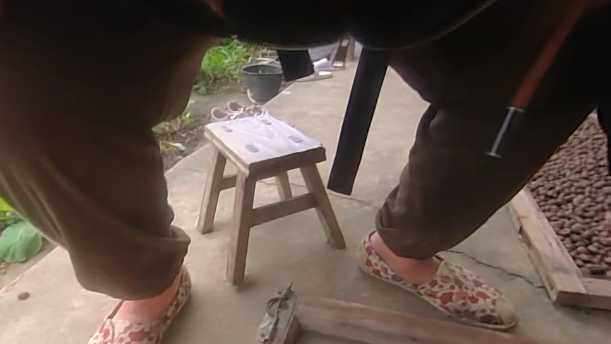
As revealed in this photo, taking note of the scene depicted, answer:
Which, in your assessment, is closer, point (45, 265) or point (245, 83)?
point (45, 265)

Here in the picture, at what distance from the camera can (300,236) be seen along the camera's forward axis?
0.770 meters

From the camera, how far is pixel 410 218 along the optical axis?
1.712ft

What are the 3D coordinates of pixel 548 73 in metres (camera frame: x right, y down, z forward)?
(0.248, -0.100, 0.392)

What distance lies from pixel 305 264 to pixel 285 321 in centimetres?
14.4

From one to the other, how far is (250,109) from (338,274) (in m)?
0.779

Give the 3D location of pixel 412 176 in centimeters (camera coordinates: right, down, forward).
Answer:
(14.0, 0.6, 50.3)

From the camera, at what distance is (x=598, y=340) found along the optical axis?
0.550 m

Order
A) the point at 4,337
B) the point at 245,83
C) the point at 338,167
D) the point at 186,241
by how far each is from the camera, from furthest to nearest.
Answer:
the point at 245,83 → the point at 4,337 → the point at 186,241 → the point at 338,167

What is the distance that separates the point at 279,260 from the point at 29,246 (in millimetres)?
975

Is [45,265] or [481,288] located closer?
[481,288]

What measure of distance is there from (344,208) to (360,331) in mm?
380

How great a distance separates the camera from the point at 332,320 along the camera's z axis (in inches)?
22.02

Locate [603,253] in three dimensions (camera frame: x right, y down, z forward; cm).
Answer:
(51.2, 14.0, 66.1)

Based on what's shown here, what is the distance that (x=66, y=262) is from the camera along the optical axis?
733 millimetres

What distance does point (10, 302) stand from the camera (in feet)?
2.133

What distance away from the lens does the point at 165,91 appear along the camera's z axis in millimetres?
376

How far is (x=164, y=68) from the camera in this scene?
1.203 feet

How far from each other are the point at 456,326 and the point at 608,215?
44.0 centimetres

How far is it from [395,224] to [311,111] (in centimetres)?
110.2

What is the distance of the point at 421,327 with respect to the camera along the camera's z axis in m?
0.526

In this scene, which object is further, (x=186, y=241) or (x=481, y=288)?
(x=481, y=288)

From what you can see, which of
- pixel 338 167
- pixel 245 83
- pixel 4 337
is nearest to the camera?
pixel 338 167
